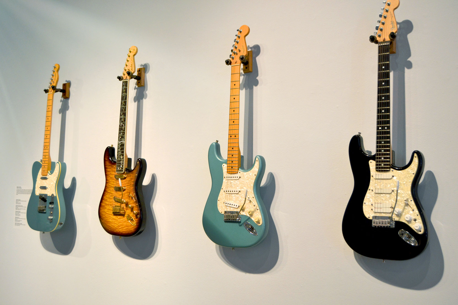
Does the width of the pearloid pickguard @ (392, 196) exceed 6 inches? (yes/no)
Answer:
Yes.
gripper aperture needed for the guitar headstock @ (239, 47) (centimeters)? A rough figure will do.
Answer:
Approx. 7 centimeters.
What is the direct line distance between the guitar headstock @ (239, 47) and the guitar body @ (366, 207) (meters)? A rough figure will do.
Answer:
Approx. 0.87 meters.
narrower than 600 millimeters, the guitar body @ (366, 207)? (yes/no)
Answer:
Yes.
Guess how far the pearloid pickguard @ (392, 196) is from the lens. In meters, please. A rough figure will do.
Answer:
Approx. 1.41 meters.
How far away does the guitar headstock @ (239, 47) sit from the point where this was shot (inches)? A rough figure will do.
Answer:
Approx. 69 inches.
